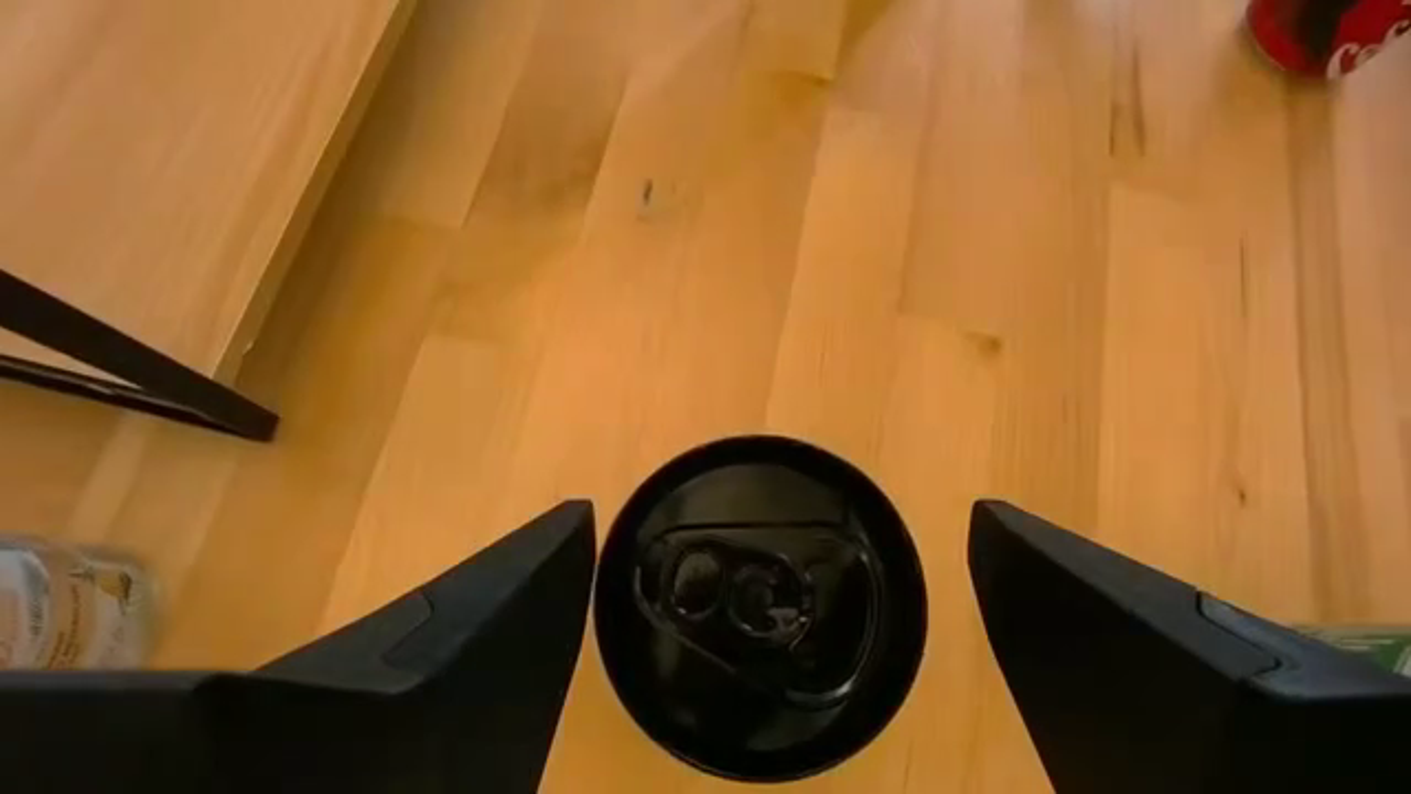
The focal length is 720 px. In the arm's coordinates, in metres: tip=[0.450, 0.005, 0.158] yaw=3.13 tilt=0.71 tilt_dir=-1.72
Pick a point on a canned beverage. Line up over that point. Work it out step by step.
Canned beverage: at (1319, 36)
Going straight down, the gripper lands at: (690, 608)
Error right in the picture ≈ 0.308 m
Error up in the picture ≈ 0.274 m
Picture right, in the arm's axes = (cos(yaw), sin(yaw)) = (cos(3.13), sin(3.13)) = (-1.000, 0.012)
Picture up, in the arm's axes = (-sin(yaw), cos(yaw)) = (-0.012, -1.000)
Move = error right × picture right + error up × picture up = 0.308 × (-1.000, 0.012) + 0.274 × (-0.012, -1.000) = (-0.311, -0.270) m
Goal = tip + move = (0.450, 0.005) + (-0.311, -0.270) = (0.139, -0.265) m
Length of the move = √((-0.311)² + (-0.270)²) = 0.412 m
Lined up before the move (within 0.02 m)? 0.412 ≥ 0.02, so no
